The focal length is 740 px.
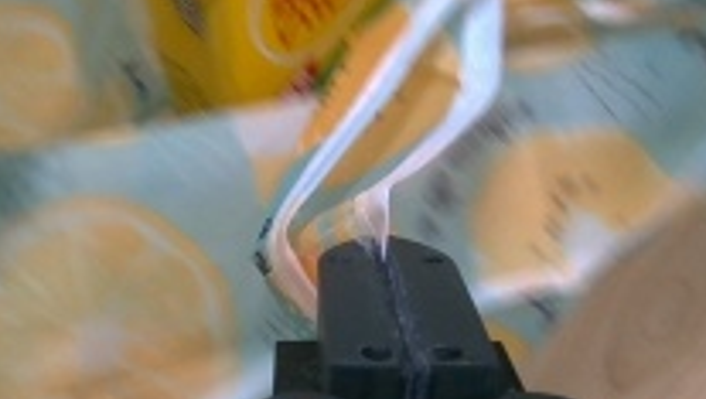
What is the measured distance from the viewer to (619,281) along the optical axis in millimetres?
229

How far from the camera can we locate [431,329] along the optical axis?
84 mm

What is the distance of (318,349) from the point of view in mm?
88

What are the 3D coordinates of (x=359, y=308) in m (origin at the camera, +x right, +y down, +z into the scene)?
(0.001, 0.013, 0.089)

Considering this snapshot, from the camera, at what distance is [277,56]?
0.557 ft

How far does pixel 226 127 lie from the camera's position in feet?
0.46

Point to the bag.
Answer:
(383, 138)

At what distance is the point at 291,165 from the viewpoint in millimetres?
139

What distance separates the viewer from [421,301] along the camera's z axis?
3.54 inches

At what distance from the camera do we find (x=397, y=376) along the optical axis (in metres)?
0.08

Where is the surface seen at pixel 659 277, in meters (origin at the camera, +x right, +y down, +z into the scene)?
(0.093, 0.024, 0.231)
